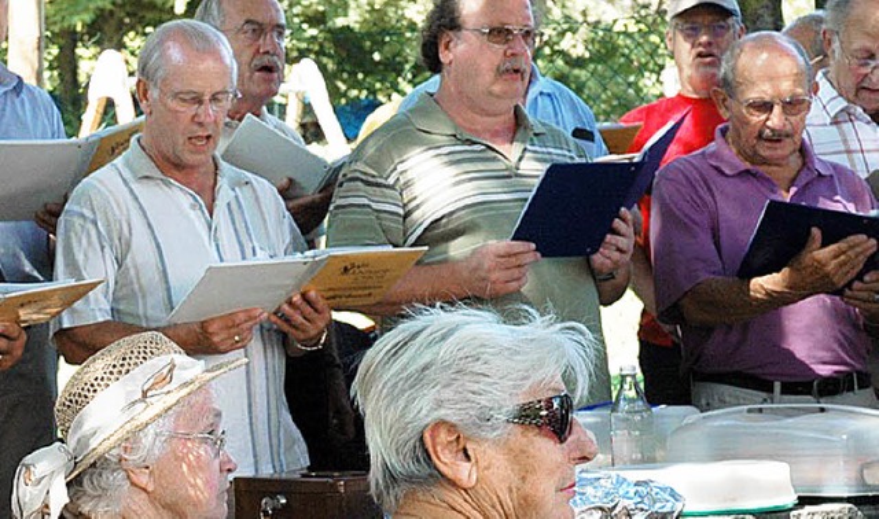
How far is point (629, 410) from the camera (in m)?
7.289
